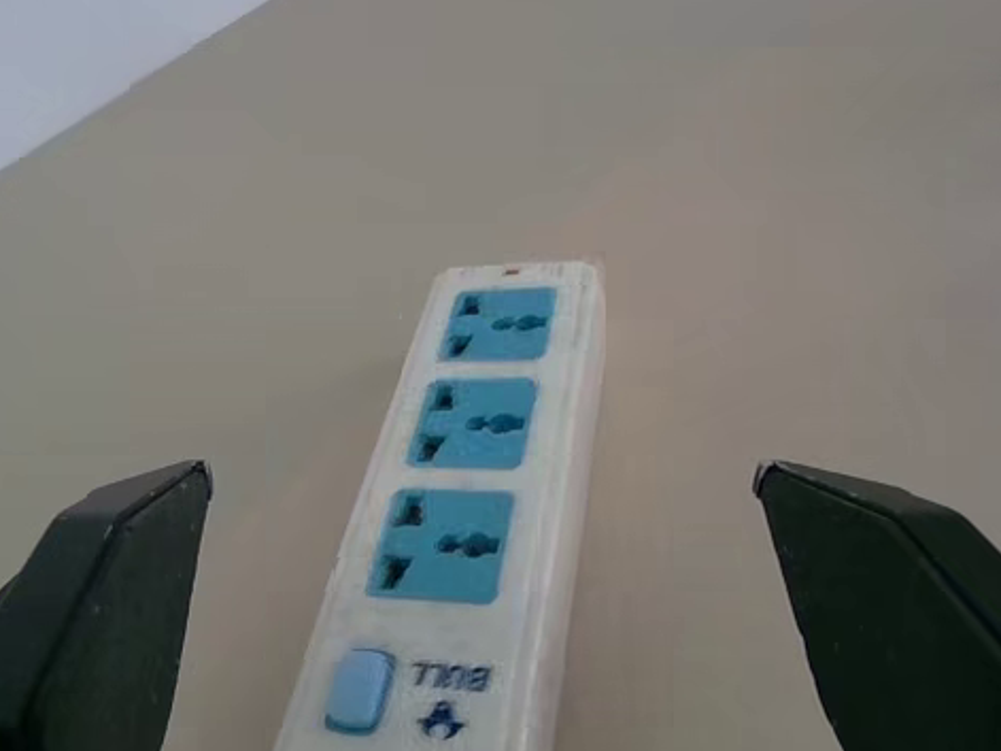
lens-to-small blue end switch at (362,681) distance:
0.18 m
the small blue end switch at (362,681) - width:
0.01 m
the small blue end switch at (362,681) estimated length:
0.02 m
